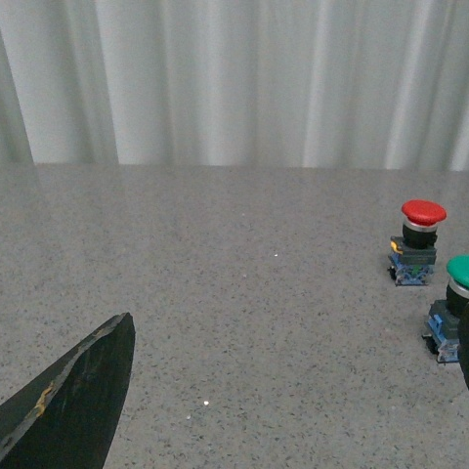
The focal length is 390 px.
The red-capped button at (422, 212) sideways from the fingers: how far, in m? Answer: Around 0.138 metres right.
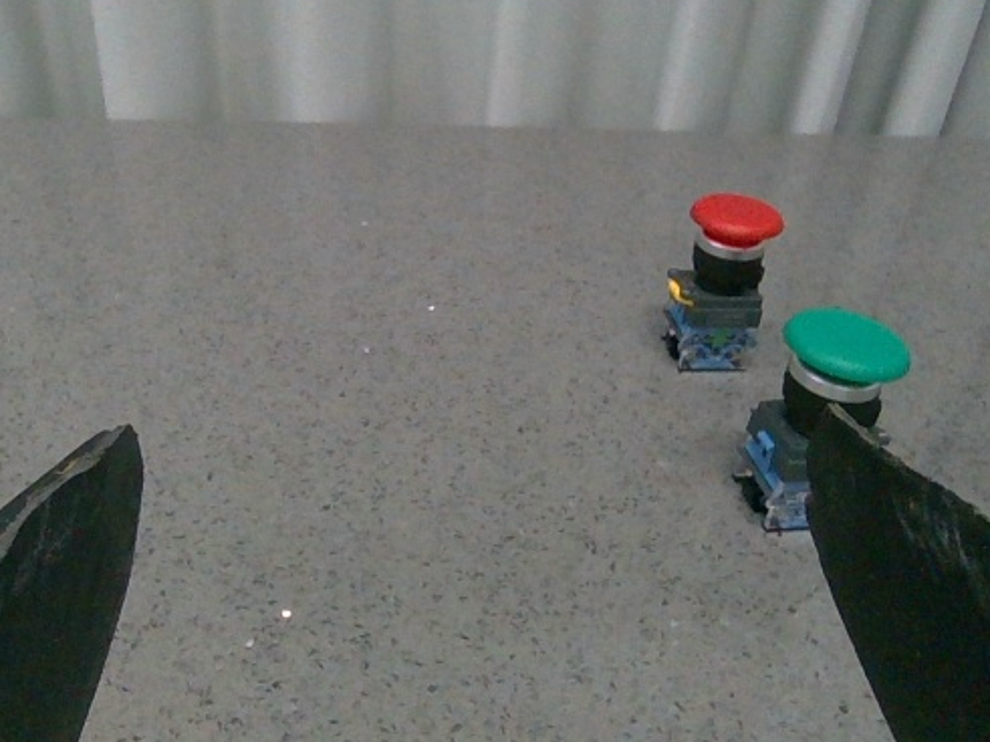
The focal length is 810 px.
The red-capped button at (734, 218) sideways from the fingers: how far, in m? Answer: Around 0.139 metres right.
